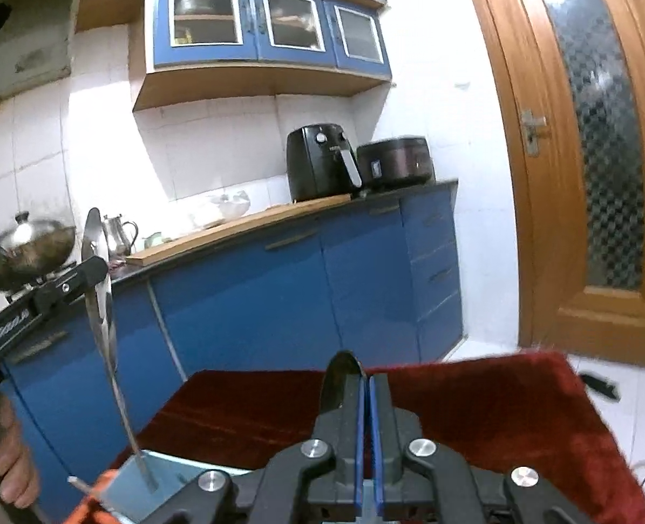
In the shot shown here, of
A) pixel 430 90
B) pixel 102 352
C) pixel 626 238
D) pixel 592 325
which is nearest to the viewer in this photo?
pixel 102 352

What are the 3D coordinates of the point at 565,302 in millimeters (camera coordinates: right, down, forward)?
(996, 143, 1093)

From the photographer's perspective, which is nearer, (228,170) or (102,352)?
(102,352)

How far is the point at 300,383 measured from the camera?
0.436 meters

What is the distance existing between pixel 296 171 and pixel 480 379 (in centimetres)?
103.2

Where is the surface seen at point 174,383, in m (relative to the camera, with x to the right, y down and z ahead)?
(-0.340, 0.259, 0.654)

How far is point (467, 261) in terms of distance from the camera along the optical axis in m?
1.421

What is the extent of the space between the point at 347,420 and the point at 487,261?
1.449 metres

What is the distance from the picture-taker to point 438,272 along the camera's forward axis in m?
1.326

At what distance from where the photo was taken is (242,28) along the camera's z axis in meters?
0.896

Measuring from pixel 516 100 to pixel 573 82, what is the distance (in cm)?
25.4

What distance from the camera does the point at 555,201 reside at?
1035mm

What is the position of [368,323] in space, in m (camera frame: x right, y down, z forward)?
(0.151, 0.200, 1.060)

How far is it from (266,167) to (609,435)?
138.9 centimetres

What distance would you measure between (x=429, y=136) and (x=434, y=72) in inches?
12.32

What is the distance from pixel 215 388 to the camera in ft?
1.531

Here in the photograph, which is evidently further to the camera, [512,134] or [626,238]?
[512,134]

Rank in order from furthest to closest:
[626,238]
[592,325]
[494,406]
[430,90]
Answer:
[430,90], [592,325], [626,238], [494,406]

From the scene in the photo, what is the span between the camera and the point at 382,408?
0.093m

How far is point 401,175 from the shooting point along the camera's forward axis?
1269 mm

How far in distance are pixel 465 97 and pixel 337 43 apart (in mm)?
575

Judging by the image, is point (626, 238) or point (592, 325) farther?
point (592, 325)

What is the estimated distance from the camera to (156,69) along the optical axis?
2.491 ft
